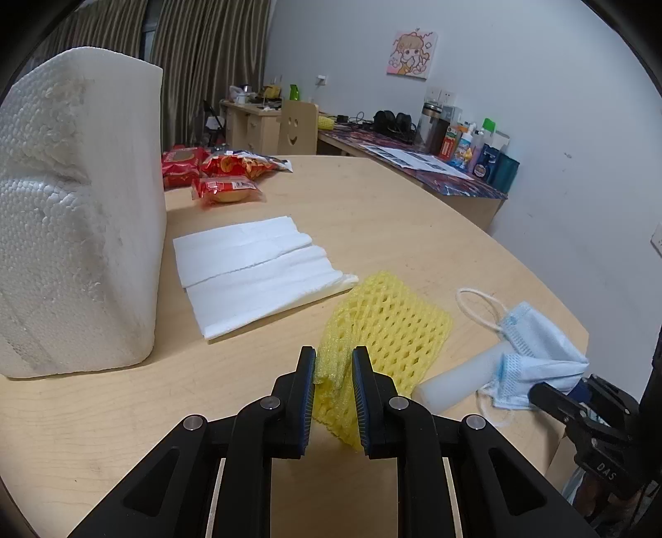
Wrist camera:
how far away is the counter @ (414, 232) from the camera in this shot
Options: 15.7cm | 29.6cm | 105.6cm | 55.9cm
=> 29.6cm
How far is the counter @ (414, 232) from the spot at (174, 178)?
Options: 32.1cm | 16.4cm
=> 32.1cm
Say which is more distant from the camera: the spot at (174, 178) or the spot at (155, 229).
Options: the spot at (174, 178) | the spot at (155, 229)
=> the spot at (174, 178)
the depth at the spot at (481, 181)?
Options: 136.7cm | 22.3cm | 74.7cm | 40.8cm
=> 74.7cm
